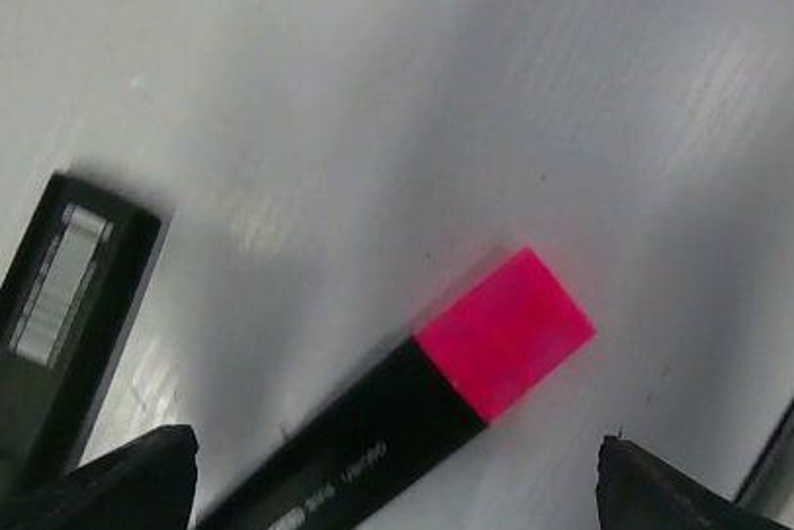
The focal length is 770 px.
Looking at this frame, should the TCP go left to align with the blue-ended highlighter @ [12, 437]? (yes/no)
yes

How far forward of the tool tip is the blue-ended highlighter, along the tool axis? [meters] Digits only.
0.008

